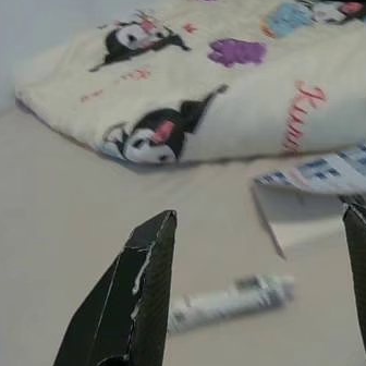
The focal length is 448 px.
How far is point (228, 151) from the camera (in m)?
0.64
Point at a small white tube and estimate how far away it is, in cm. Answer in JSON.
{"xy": [230, 300], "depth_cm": 43.3}
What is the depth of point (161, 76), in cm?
82.8
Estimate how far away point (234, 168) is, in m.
0.64
